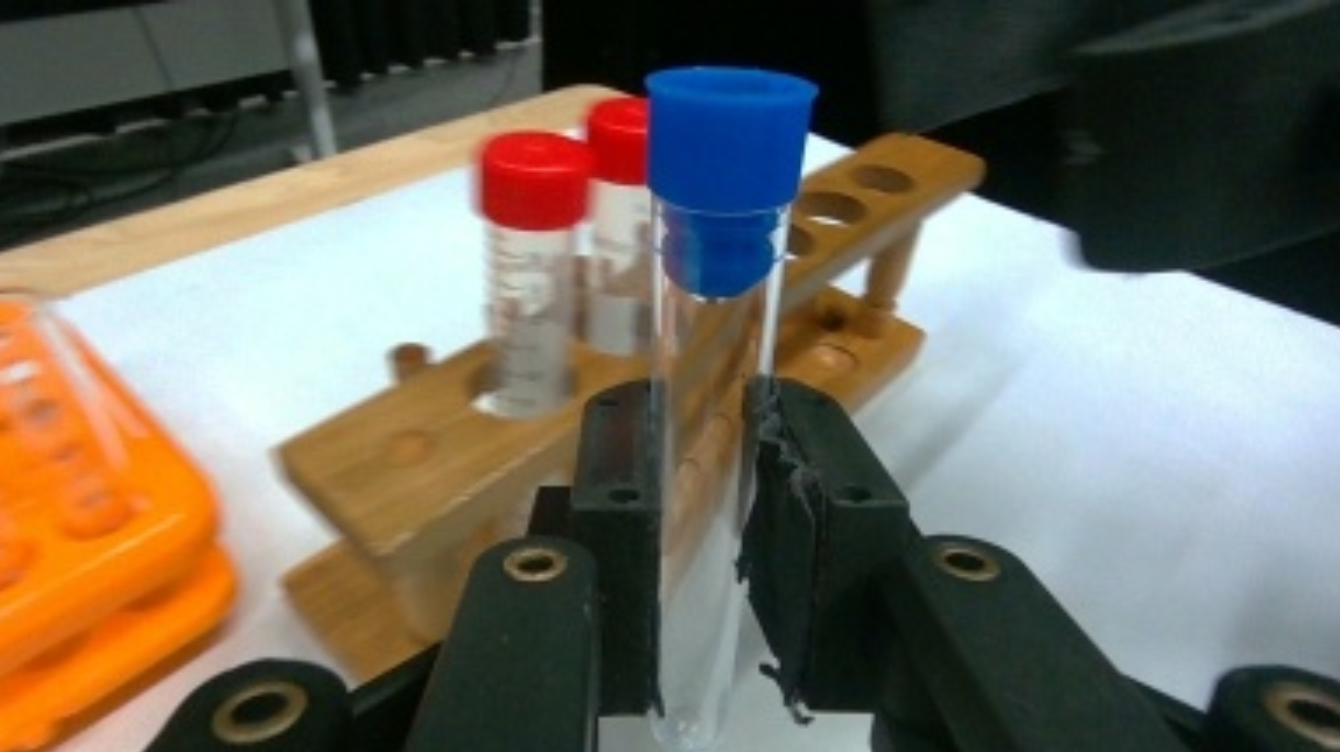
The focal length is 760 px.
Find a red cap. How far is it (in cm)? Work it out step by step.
Position in the image: (533, 162)
Edge pixels: (481, 181), (586, 181)
Span in the image = 586 - 481 = 105 px
Physical span ≈ 1.8 cm
Depth = focal length * physical span / span in the image = 760 * 1.8 / 105 = 13.0 cm
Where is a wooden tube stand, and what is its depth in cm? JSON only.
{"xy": [414, 466], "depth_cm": 13.7}
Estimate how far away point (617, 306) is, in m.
0.16
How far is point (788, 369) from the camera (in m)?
0.28
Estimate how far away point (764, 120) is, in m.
0.06
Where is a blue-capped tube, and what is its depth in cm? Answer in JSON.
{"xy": [729, 113], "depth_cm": 6.2}
